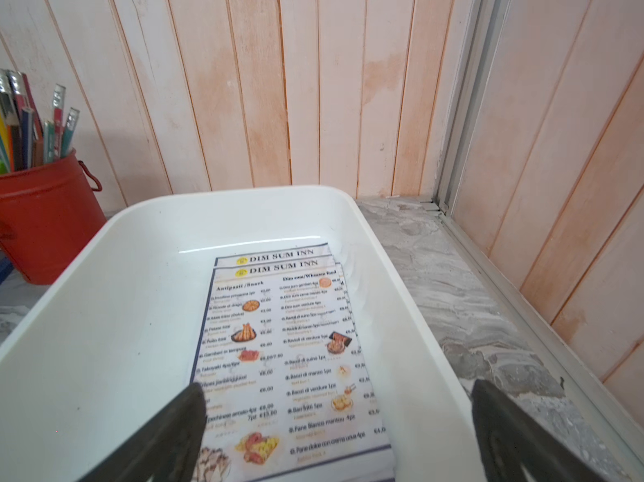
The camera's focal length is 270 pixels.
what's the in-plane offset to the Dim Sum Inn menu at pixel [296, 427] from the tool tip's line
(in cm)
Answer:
left by 3.3 centimetres / down by 10.5 centimetres
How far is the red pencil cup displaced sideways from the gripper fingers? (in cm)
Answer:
left by 30.0 centimetres
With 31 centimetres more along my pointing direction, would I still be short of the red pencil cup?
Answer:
nope
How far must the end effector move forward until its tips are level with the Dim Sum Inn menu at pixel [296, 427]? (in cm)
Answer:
~5.4 centimetres
